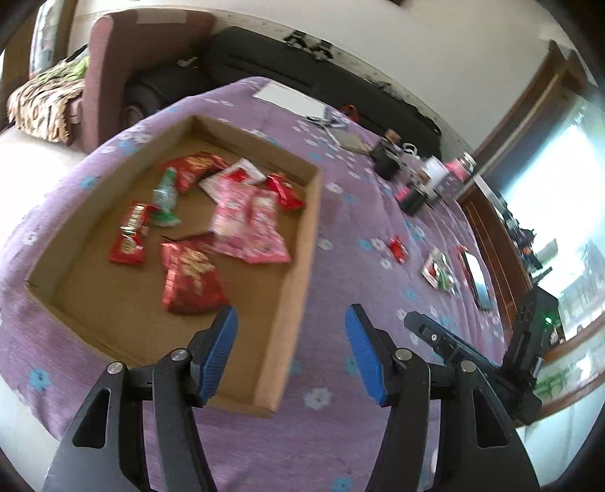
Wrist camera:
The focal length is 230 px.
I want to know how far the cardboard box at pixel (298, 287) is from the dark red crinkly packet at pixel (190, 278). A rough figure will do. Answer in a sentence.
Measured in 3D, the distance from the cardboard box at pixel (298, 287) to the dark red crinkly packet at pixel (190, 278) is 9 cm.

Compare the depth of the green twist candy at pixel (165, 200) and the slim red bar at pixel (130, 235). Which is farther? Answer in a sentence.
Between the slim red bar at pixel (130, 235) and the green twist candy at pixel (165, 200), the one that lies farther from the camera is the green twist candy.

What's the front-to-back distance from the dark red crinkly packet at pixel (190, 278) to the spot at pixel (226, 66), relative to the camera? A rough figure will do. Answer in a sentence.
In this image, the spot at pixel (226, 66) is behind the dark red crinkly packet at pixel (190, 278) by roughly 96 cm.

